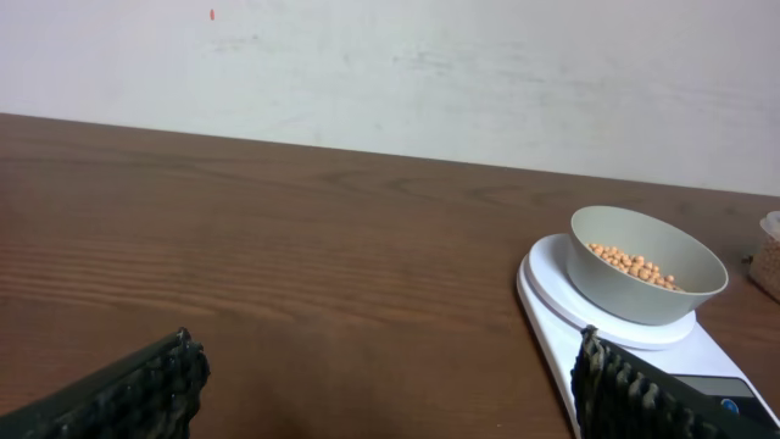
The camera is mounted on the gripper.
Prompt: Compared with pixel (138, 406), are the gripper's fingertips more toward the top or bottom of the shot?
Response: The gripper's fingertips are nearer the top of the shot than pixel (138, 406).

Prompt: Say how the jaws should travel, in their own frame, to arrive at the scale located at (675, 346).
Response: It's 22.7 cm right, 15.6 cm down and 16.7 cm forward.

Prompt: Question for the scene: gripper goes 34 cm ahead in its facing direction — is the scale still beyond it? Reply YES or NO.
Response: NO.

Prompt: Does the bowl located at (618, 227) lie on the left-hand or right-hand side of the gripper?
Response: Right, I think.

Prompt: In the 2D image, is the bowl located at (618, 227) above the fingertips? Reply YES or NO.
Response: YES.

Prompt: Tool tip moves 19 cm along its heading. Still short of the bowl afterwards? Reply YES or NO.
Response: YES.

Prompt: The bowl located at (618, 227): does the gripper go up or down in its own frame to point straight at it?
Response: For pointing at the bowl located at (618, 227), the required vertical shift in the gripper's own frame is down.

